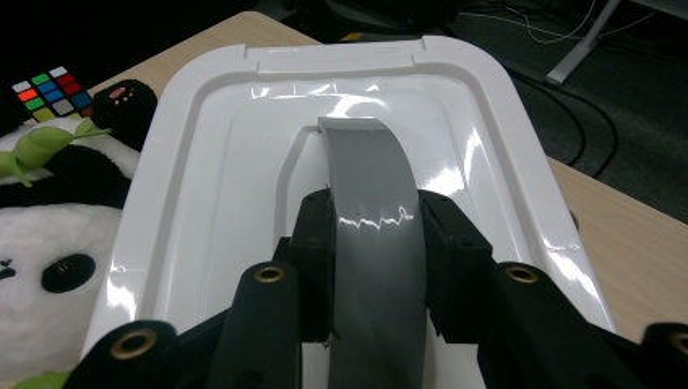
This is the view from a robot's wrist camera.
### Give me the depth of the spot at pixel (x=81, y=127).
approx. 10.7 in

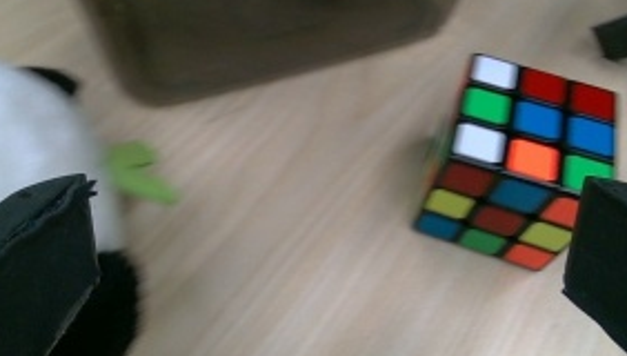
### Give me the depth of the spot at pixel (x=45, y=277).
approx. 2.8 in

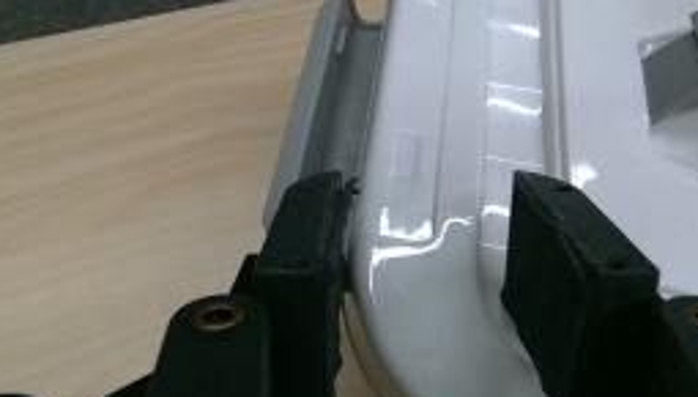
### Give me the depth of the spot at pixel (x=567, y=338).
approx. 3.0 in

